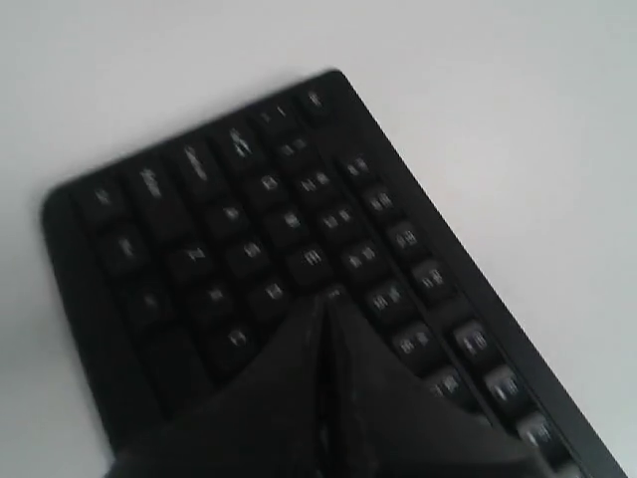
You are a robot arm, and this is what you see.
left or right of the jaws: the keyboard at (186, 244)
Left

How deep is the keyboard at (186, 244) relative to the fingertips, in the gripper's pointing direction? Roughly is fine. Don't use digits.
Seven centimetres

